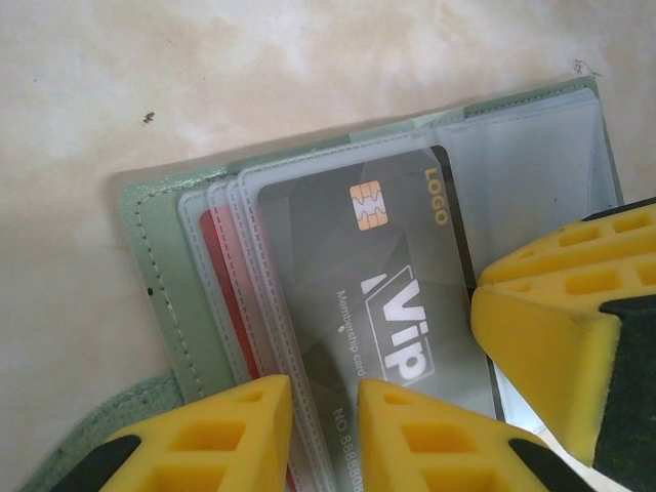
the surface at 622,356 camera depth ... 7.1 cm
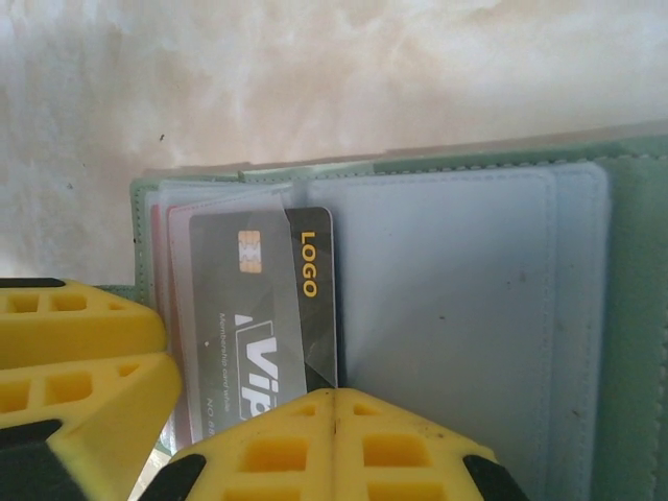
the surface at 633,440 camera depth ... 6.9 cm
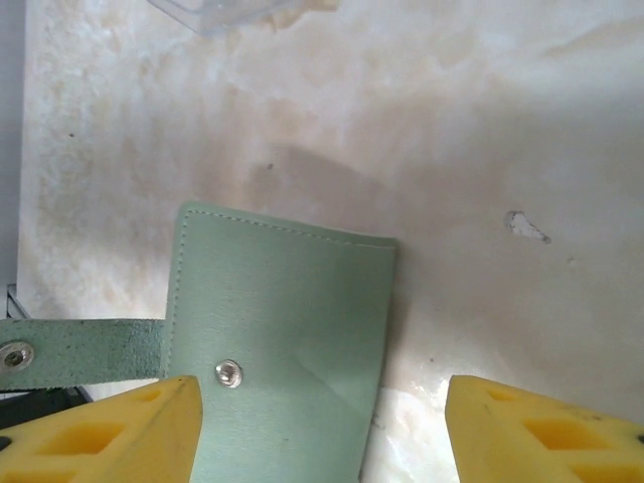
the surface at 427,347 camera depth ... 12.3 cm
